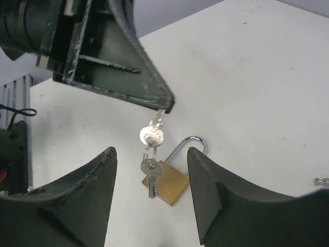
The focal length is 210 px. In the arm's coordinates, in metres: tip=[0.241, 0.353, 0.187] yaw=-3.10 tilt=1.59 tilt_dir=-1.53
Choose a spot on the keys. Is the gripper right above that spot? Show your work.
Keys: pixel (152, 137)
Going straight down, the gripper lands at: (181, 223)
Offset right in the image: about -0.001 m
Offset up in the image: about 0.019 m
Image right, in the arm's axes = (cos(yaw), sin(yaw)) = (cos(-3.10), sin(-3.10)) = (-0.999, -0.042)
Image up, in the arm's axes = (-sin(yaw), cos(yaw)) = (0.042, -0.999)
Move = offset right * image right + offset up * image up = -0.001 * (-0.999, -0.042) + 0.019 * (0.042, -0.999) = (0.002, -0.019) m
Target = tip + move = (0.241, 0.353) + (0.002, -0.019) = (0.243, 0.334) m
Distance to move = sqrt(0.002^2 + (-0.019)^2) = 0.019 m
Lined up (within 0.02 m)? 0.019 < 0.02, so yes
